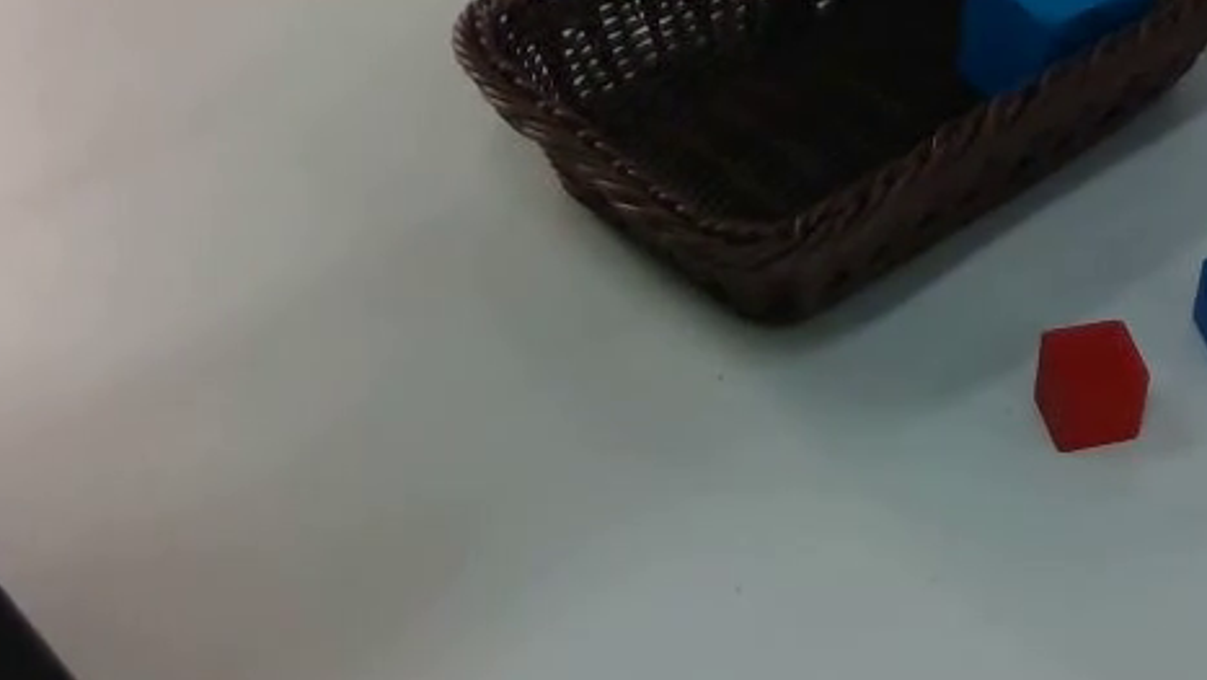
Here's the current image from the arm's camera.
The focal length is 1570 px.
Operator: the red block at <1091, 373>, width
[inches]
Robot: Probably around 1.5 in.
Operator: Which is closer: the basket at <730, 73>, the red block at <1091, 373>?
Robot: The red block, I think.
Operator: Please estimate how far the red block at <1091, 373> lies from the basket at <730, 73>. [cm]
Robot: About 23.4 cm, straight-line.
